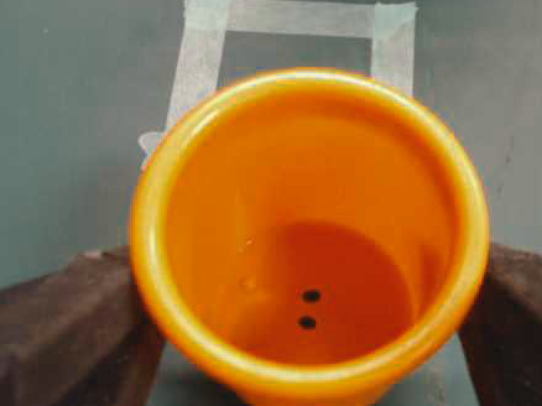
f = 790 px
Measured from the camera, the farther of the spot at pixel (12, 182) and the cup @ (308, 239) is the spot at pixel (12, 182).
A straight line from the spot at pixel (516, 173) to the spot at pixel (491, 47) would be 1.6 inches long.
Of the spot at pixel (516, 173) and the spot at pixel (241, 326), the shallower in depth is the spot at pixel (241, 326).
